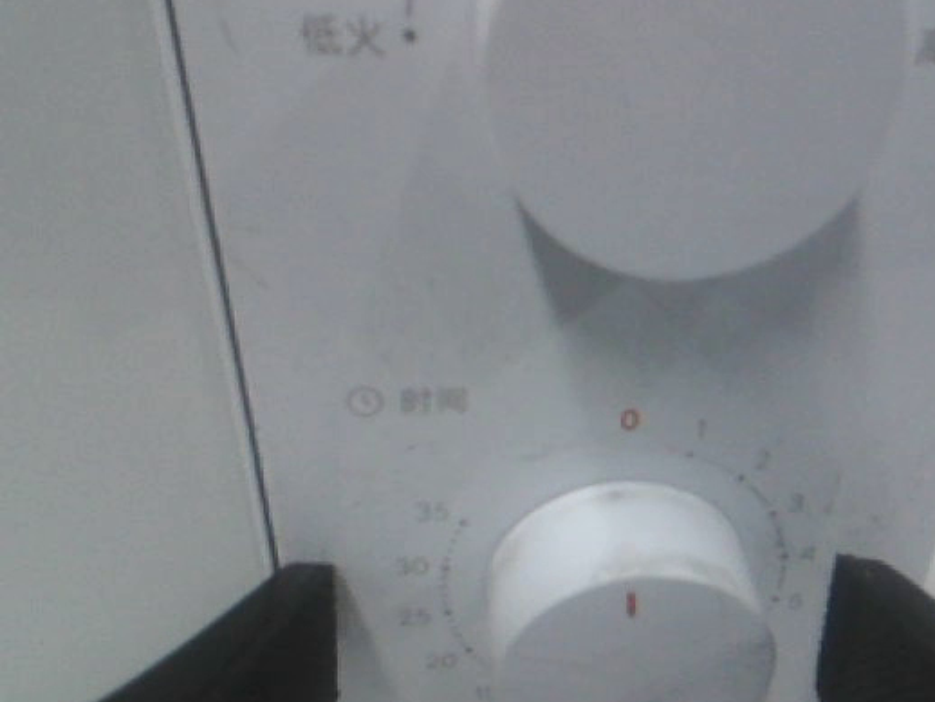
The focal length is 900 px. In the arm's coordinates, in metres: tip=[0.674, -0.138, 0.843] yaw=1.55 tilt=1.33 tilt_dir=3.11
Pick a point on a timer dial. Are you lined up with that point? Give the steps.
Timer dial: at (627, 616)
Spot straight below the gripper: (579, 624)
Error right in the picture ≈ 0.005 m
Error up in the picture ≈ -0.007 m
Picture right, in the arm's axes = (cos(yaw), sin(yaw)) = (cos(1.55), sin(1.55)) = (0.021, 1.000)
Picture up, in the arm's axes = (-sin(yaw), cos(yaw)) = (-1.000, 0.021)
Move = error right * picture right + error up * picture up = 0.005 * (0.021, 1.000) + (-0.007) * (-1.000, 0.021) = (0.007, 0.005) m
Goal = tip + move = (0.674, -0.138) + (0.007, 0.005) = (0.681, -0.133) m
Length of the move = sqrt(0.007^2 + 0.005^2) = 0.009 m
Lined up (within 0.02 m)? 0.009 < 0.02, so yes
